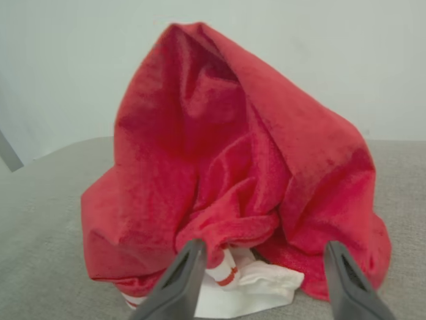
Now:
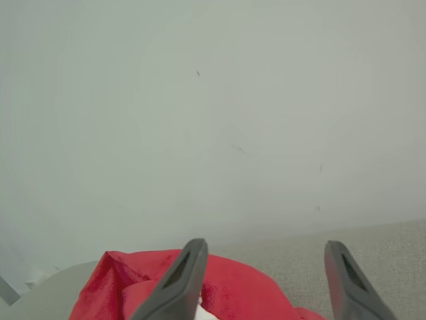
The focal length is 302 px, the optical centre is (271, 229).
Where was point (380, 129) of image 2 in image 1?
out of view
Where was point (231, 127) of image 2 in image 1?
[301, 12]
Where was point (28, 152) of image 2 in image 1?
[61, 6]
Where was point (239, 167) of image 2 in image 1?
[298, 63]
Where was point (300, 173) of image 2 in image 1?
[364, 83]
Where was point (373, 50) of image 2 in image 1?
out of view
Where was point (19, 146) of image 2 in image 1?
out of view
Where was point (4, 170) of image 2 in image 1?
[30, 25]
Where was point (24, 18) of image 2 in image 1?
out of view
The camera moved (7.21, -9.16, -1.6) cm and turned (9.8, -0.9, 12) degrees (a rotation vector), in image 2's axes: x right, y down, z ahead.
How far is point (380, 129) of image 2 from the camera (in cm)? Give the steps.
Same point in image 1: out of view, so can't triangulate
Depth ~ 53.1 cm
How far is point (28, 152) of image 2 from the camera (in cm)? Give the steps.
Same point in image 1: (61, 6)
Lens distortion: too large to triangulate
Depth ~ 81.9 cm
